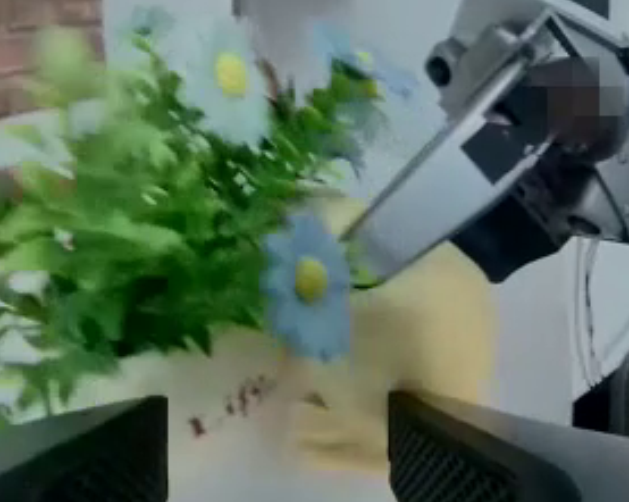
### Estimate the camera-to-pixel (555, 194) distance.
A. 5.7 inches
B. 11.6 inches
A.

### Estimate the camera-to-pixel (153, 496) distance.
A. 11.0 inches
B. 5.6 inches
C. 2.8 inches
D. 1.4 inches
C.

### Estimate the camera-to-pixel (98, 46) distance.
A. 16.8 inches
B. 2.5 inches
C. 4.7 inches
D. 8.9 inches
A.

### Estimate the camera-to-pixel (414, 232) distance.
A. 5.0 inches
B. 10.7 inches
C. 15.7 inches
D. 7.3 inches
A.

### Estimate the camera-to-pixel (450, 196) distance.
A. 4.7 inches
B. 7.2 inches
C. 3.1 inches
A.

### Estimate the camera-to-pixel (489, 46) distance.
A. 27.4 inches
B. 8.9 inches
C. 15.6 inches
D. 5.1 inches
D.

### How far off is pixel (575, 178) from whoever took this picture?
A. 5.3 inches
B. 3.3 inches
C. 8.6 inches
A.

